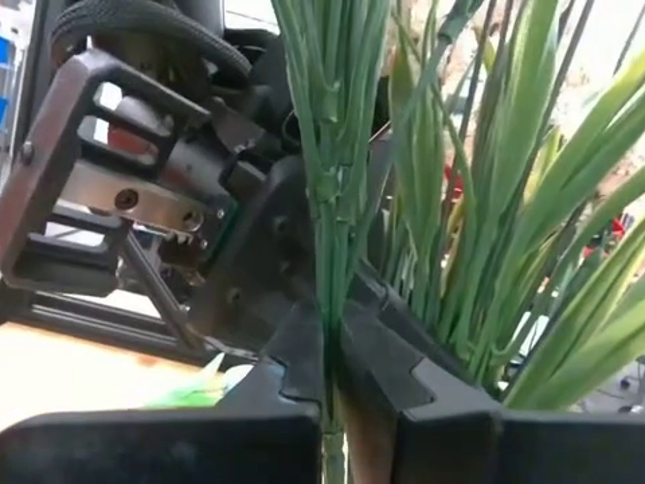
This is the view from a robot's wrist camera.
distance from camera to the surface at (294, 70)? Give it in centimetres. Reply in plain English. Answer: The camera is 9.3 centimetres from the surface at (294, 70).
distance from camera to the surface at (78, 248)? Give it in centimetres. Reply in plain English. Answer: The camera is 11.1 centimetres from the surface at (78, 248).
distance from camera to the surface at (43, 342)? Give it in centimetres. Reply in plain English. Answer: The camera is 46.2 centimetres from the surface at (43, 342).
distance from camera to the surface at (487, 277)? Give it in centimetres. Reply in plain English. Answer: The camera is 12.8 centimetres from the surface at (487, 277).
